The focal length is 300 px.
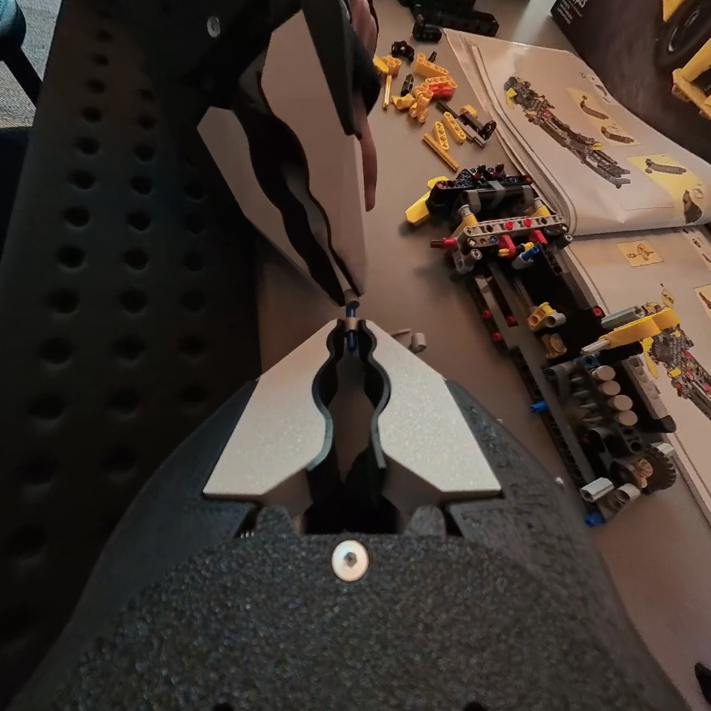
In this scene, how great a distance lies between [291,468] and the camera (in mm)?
69

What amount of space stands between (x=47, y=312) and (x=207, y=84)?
0.375 feet

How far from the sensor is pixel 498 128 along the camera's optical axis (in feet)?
0.897

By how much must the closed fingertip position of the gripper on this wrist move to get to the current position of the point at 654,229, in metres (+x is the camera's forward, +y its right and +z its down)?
(0.124, 0.278, -0.101)

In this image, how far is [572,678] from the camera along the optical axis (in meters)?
0.038

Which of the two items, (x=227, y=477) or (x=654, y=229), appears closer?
(x=227, y=477)

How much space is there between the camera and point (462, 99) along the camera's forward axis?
279 millimetres

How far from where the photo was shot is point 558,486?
65 mm

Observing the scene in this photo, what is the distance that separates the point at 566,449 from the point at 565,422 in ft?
0.051

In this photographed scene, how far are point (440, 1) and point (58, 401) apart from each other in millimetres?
486

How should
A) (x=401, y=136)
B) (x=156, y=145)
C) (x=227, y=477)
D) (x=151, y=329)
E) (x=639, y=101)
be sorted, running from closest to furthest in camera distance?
(x=227, y=477) < (x=151, y=329) < (x=156, y=145) < (x=401, y=136) < (x=639, y=101)

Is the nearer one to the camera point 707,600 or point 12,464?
point 12,464

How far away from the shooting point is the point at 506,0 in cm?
37.5

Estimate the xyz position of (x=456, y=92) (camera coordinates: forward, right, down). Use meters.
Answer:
(0.280, 0.095, -0.247)

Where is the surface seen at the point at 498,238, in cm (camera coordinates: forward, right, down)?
(19.2, 9.2, -7.5)

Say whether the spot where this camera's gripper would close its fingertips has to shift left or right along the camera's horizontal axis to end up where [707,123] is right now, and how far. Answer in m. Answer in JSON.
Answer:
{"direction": "right", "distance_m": 0.345}

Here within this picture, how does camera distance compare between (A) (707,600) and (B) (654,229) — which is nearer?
(A) (707,600)

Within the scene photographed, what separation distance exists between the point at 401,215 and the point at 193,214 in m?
0.133

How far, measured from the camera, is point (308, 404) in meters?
0.086

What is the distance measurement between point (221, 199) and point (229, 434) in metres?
0.134

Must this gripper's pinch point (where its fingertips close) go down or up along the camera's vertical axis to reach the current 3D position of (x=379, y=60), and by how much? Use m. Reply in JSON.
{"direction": "up", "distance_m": 0.239}

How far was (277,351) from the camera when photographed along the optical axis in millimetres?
156

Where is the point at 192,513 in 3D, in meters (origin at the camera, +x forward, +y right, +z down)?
(0.060, -0.033, 0.032)

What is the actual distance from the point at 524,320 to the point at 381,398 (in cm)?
14.2

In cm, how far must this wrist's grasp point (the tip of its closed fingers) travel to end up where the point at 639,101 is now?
45.2

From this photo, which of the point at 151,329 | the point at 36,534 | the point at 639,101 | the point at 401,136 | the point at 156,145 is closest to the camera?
the point at 36,534

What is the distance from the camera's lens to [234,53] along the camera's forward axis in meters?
0.121
